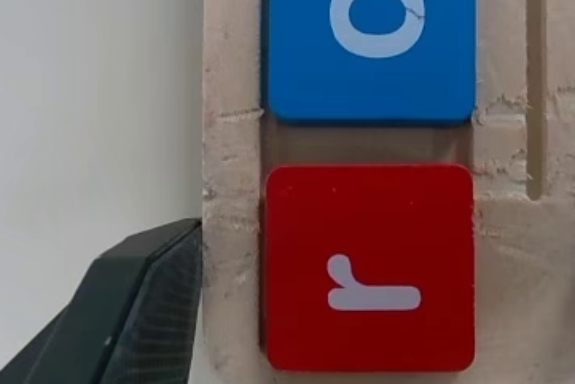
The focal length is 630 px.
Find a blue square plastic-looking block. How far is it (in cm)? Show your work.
Location: (371, 39)
Opposite edges: (268, 20), (475, 20)
Size in the image = 475 - 268 = 207 px
Real size ≈ 3.2 cm
Distance = focal length × real size / size in the image = 630 × 3.2 / 207 = 9.7 cm
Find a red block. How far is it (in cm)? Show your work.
Location: (368, 242)
Opposite edges: (265, 268), (473, 268)
Size in the image = 473 - 265 = 208 px
Real size ≈ 3.1 cm
Distance = focal length × real size / size in the image = 630 × 3.1 / 208 = 9.4 cm
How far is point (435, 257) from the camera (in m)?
0.09
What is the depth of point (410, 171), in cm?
9.4
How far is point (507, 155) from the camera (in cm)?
10.0
